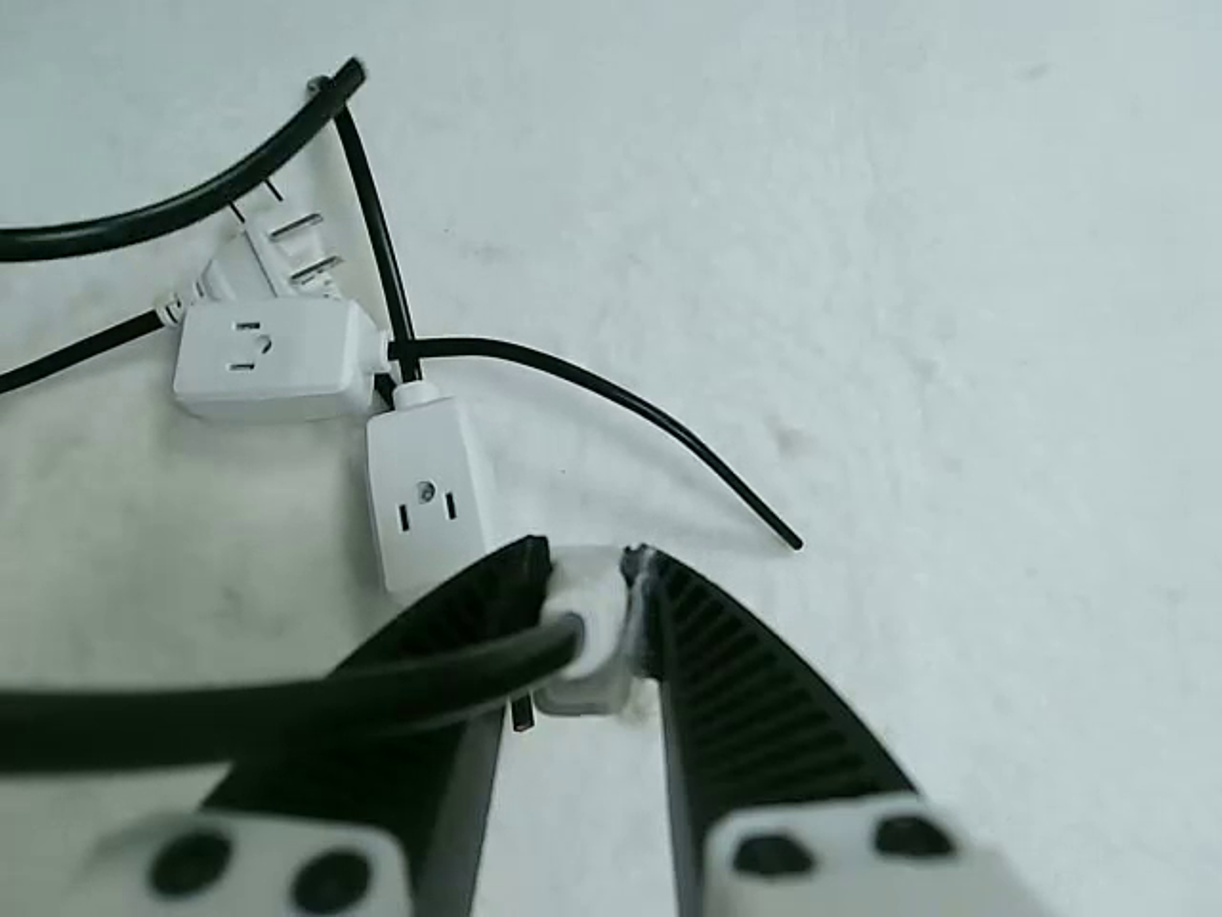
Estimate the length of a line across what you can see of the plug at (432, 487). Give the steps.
True span ≈ 2.9 cm
Edge pixels: (368, 495), (482, 482)
Apparent span = √((482 - 368)² + (495 - 482)²) = 115 px
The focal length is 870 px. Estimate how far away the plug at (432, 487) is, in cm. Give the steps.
Distance from the camera = focal length · true span / apparent span = 870 · 2.9 / 115 = 21.9 cm
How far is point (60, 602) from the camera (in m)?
0.227
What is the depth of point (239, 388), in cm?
22.6
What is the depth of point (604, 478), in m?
0.238
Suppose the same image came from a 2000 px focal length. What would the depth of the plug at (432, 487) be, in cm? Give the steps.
Distance from the camera = focal length · true span / apparent span = 2000 · 2.9 / 115 = 50.4 cm
